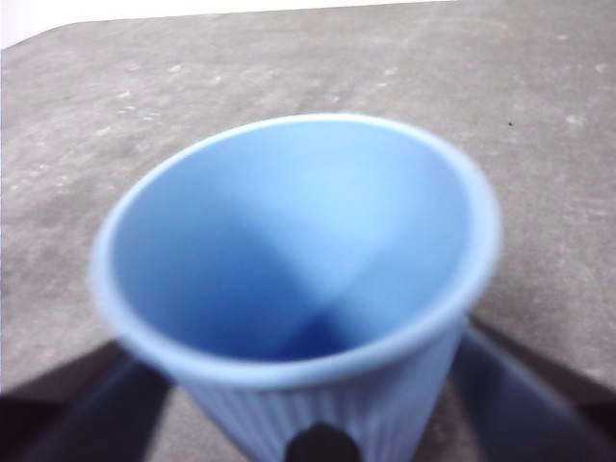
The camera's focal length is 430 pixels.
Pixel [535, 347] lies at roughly 17.4 cm from the camera.
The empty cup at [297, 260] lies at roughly 13.9 cm from the camera.
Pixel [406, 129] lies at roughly 10.3 cm from the camera.
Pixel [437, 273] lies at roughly 10.1 cm from the camera.
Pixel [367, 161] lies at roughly 11.4 cm from the camera.
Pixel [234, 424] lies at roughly 8.9 cm from the camera.
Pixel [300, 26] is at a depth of 54.1 cm.
